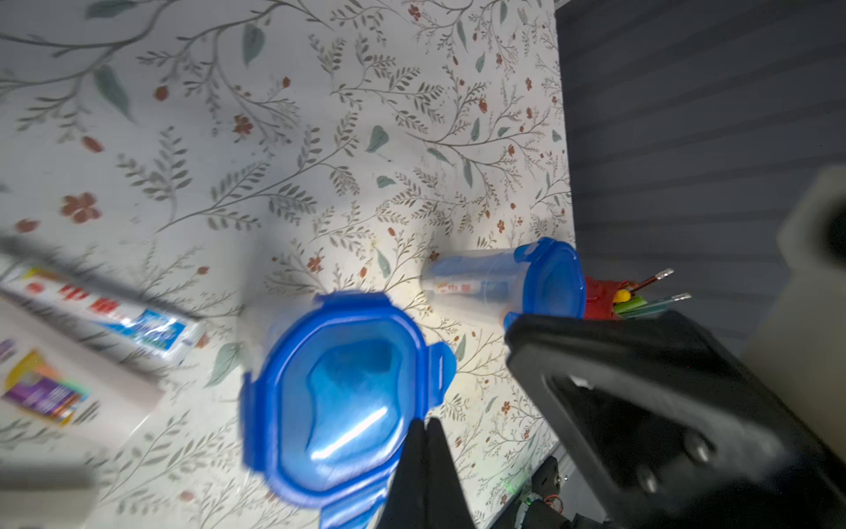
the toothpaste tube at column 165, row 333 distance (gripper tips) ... 20 centimetres.
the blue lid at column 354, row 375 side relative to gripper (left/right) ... Left.
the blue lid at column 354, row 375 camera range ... 13 centimetres.
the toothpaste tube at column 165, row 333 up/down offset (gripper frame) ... Down 4 centimetres.
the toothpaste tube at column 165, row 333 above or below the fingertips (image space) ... Above.
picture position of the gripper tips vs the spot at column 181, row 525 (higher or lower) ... Higher.
